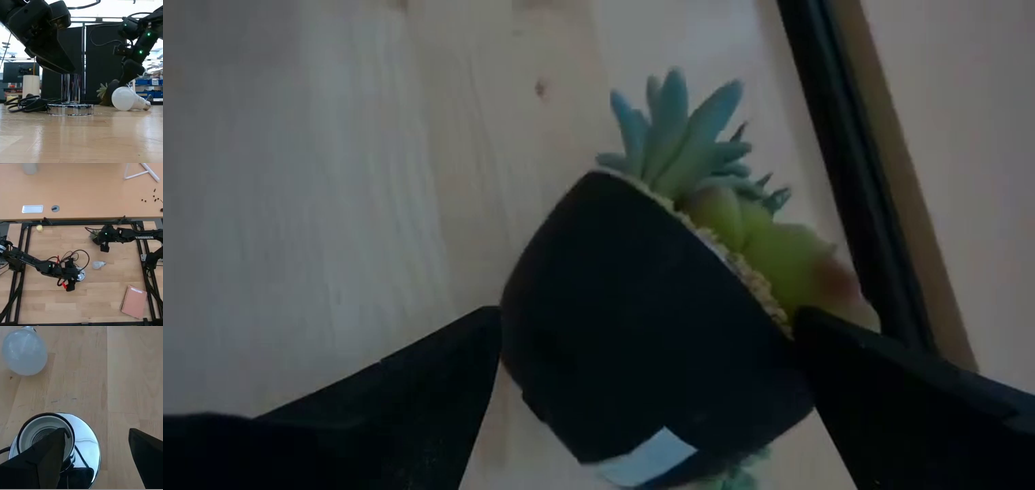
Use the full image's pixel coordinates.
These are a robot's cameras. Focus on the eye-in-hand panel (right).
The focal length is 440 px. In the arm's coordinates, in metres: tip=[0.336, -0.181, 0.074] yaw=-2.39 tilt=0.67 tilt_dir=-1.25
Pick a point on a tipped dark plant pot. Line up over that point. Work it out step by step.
Tipped dark plant pot: pixel (639, 355)
Where the gripper would land: (643, 322)
Gap right in the picture ≈ -0.005 m
Gap up in the picture ≈ -0.008 m
Picture right, in the arm's axes = (cos(yaw), sin(yaw)) = (cos(-2.39), sin(-2.39)) = (-0.731, -0.683)
Picture up, in the arm's axes = (-sin(yaw), cos(yaw)) = (0.683, -0.731)
Move = gap right · picture right + gap up · picture up = -0.005 · (-0.731, -0.683) + (-0.008) · (0.683, -0.731) = (-0.002, 0.009) m
Target = tip + move = (0.336, -0.181) + (-0.002, 0.009) = (0.334, -0.172) m
Distance to move = √((-0.002)² + 0.009²) = 0.009 m
Lined up to begin with (within 0.02 m)? 0.009 < 0.02, so yes
